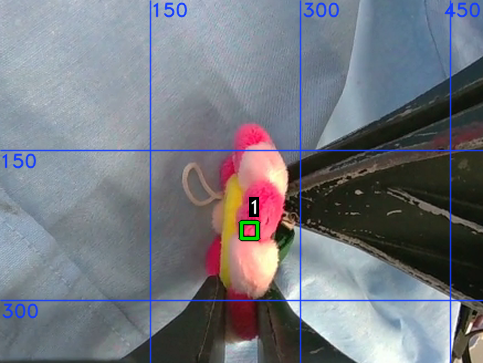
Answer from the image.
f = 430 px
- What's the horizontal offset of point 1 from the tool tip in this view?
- right by 0.002 metres
